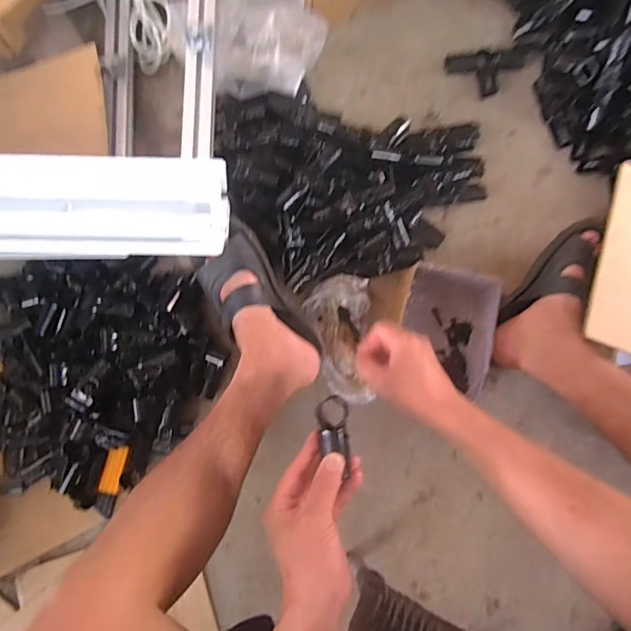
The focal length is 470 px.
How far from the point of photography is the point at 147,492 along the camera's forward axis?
510 millimetres

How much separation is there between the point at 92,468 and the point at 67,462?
0.04m

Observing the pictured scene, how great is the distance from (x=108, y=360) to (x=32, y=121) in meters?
0.43

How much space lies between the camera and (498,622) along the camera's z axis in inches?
29.51

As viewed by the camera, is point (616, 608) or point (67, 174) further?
point (67, 174)

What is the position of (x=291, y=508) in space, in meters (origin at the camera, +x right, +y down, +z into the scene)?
(-0.024, 0.189, 0.466)

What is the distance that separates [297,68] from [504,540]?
833 mm

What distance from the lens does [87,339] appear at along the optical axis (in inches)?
26.68

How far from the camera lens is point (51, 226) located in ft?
1.97

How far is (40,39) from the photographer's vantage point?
845 millimetres

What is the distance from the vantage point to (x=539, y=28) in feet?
2.75

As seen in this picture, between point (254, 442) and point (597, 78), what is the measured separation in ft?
2.51

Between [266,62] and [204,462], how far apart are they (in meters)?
0.61

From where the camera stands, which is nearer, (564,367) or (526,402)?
(564,367)

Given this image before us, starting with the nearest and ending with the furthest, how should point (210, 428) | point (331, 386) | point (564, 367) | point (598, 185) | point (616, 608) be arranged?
point (616, 608) → point (210, 428) → point (564, 367) → point (331, 386) → point (598, 185)

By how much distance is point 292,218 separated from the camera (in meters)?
0.75

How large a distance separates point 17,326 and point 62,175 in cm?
27.4

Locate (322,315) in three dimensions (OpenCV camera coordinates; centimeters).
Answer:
(0.9, -0.1, 76.5)

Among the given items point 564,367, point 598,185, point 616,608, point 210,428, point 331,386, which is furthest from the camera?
point 598,185

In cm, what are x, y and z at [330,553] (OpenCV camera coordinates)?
(1.3, 21.5, 43.4)

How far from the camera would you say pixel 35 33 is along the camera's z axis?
0.84 m

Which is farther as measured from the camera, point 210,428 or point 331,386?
point 331,386

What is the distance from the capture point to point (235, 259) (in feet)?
2.33
